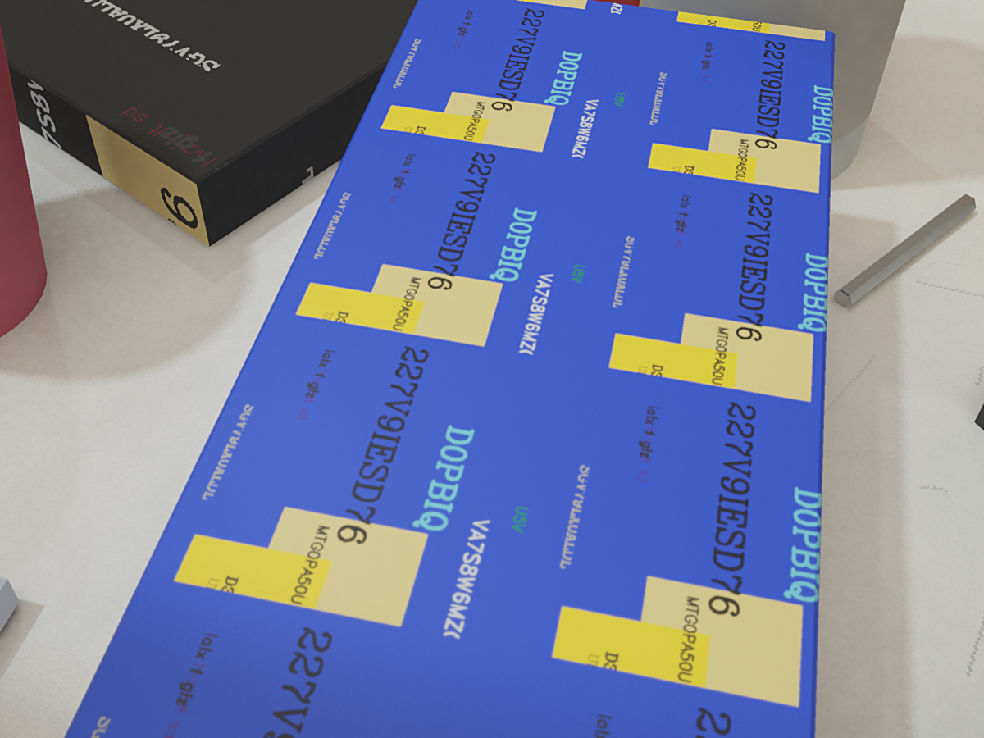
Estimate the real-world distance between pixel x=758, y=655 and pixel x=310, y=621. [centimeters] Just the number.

6.1

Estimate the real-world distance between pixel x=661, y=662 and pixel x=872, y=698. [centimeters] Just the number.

8.1

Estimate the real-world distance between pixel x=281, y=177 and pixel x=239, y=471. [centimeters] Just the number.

14.5

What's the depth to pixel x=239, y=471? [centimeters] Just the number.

17.7

